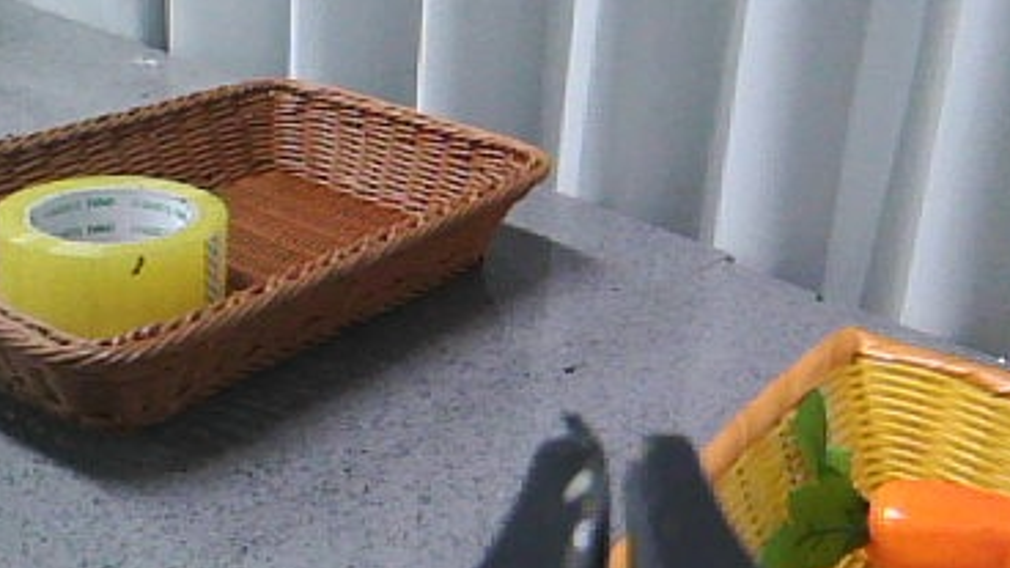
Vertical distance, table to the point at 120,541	0.0cm
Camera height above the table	33.8cm
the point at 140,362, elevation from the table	5.6cm
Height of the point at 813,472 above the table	4.4cm
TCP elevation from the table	26.9cm
